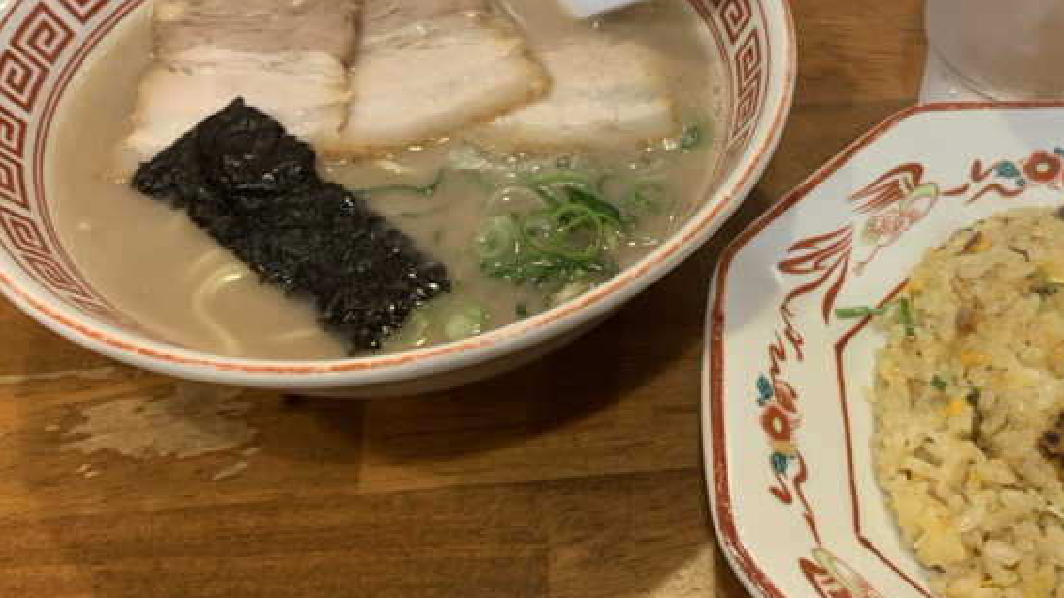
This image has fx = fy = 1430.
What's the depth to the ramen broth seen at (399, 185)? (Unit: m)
It's roughly 0.358 m from the lens.
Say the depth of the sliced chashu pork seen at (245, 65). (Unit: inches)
Depth: 14.7 in.
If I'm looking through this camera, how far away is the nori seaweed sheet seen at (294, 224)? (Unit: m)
Roughly 0.342 m from the viewpoint.
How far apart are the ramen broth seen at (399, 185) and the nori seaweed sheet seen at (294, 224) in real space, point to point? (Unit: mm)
Best guess: 29 mm.
